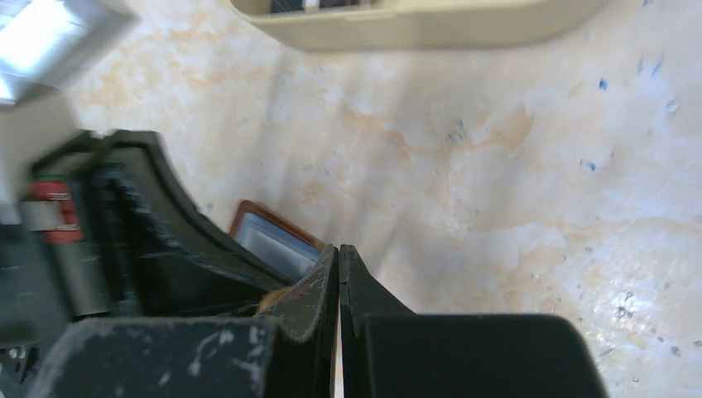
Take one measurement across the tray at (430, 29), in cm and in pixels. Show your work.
True span ≈ 15.2 cm
Edge pixels: (252, 25), (576, 25)
Span in the image = 576 − 252 = 324 px
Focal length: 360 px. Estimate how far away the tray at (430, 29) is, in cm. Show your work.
Distance from the camera = focal length × true span ÷ span in the image = 360 × 15.2 ÷ 324 = 16.9 cm
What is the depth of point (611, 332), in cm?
14.6
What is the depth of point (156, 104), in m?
0.278
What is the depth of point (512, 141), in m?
0.165
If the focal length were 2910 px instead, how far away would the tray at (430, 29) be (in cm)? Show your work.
Distance from the camera = focal length × true span ÷ span in the image = 2910 × 15.2 ÷ 324 = 136.5 cm
